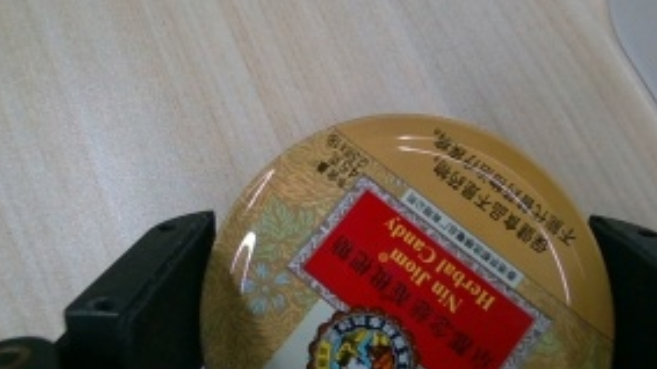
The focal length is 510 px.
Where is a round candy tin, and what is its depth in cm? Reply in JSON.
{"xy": [407, 302], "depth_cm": 8.6}
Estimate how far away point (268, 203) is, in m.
0.090
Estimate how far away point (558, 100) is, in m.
0.118
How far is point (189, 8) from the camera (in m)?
0.124
